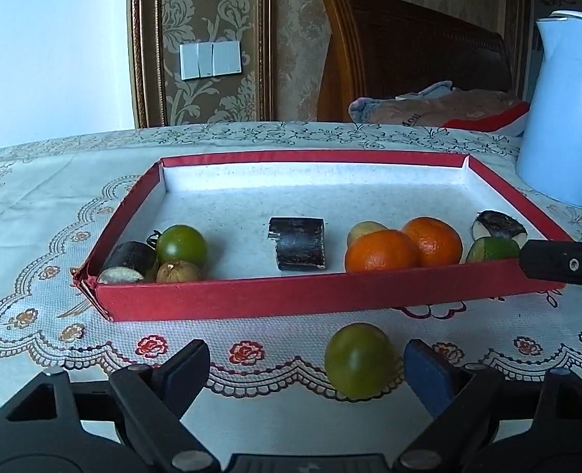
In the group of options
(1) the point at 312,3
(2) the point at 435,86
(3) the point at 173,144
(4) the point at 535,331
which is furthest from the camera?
(2) the point at 435,86

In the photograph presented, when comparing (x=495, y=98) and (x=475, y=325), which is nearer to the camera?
(x=475, y=325)

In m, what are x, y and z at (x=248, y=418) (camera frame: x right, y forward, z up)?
(-0.019, 0.156, -0.079)

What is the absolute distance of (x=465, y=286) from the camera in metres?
0.213

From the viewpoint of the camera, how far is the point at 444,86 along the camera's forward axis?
4.870ft

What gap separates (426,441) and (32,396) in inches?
3.58

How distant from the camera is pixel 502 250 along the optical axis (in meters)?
0.218

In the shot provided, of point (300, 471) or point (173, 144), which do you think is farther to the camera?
point (173, 144)

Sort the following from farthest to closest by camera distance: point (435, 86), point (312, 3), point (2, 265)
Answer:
point (435, 86), point (312, 3), point (2, 265)

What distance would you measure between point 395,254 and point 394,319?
37 mm

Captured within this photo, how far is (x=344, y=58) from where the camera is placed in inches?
43.65

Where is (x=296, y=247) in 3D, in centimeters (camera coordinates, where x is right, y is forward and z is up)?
(0.3, 23.3, -0.6)

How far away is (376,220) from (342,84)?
0.965 meters

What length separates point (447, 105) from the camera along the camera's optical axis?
1219mm

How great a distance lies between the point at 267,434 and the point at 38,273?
0.211 metres

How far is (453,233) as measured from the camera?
0.779ft

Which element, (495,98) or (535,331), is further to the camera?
(495,98)

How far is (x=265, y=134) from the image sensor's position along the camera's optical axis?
0.553m

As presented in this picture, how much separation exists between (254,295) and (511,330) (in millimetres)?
149

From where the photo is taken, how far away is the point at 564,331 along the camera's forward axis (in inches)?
7.59

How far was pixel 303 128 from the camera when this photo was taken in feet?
1.889

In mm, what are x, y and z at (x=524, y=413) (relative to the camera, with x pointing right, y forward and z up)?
(62, 82, -47)

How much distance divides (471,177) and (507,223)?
119 mm
